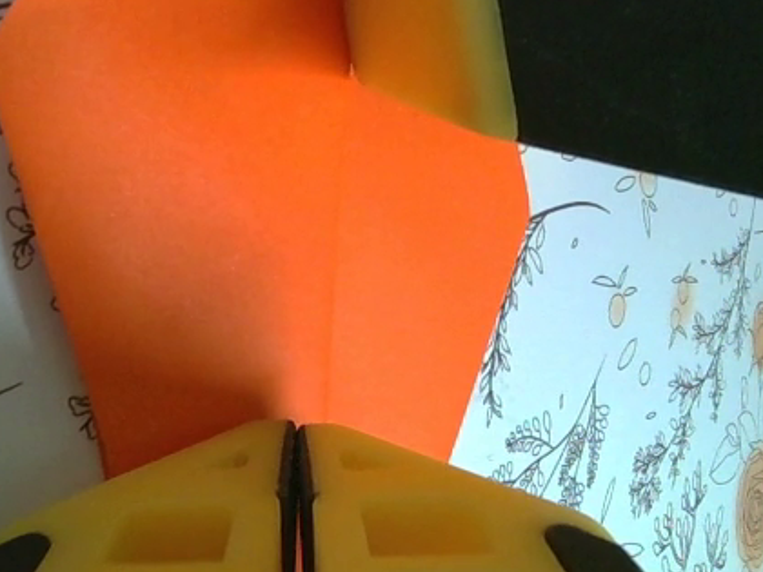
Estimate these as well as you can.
**Figure out the distance from the fingertips to the orange sheet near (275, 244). Answer in a sentence.**
From the end effector fingertips to the orange sheet it is 0.028 metres.

